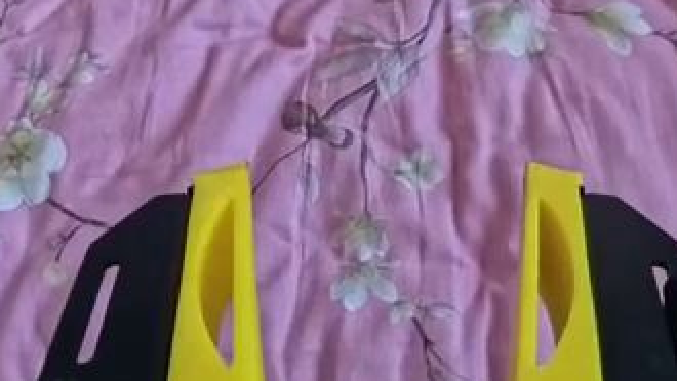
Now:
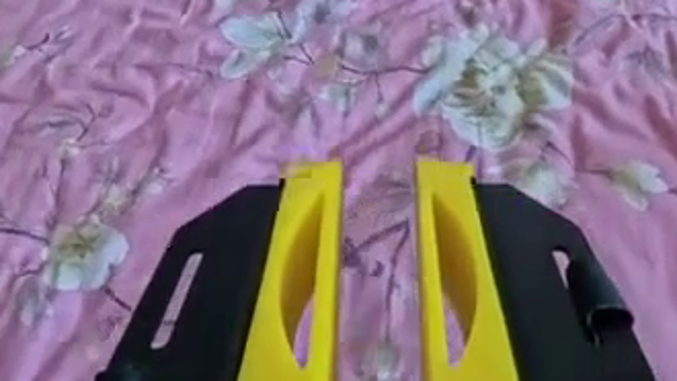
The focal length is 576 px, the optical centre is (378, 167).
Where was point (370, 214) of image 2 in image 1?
[330, 76]
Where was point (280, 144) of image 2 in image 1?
[220, 6]
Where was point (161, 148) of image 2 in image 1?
[86, 29]
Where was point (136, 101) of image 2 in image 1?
out of view
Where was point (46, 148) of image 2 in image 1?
out of view
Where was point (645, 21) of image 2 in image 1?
out of view
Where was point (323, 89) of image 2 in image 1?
out of view
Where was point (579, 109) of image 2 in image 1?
out of view
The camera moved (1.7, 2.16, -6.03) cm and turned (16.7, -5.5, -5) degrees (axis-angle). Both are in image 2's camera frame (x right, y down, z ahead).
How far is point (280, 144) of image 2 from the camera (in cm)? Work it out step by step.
In image 1: (220, 6)
Lens distortion: too large to triangulate
Depth ≈ 64.7 cm
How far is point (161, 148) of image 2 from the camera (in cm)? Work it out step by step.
In image 1: (86, 29)
Lens distortion: too large to triangulate
Depth ≈ 64.6 cm
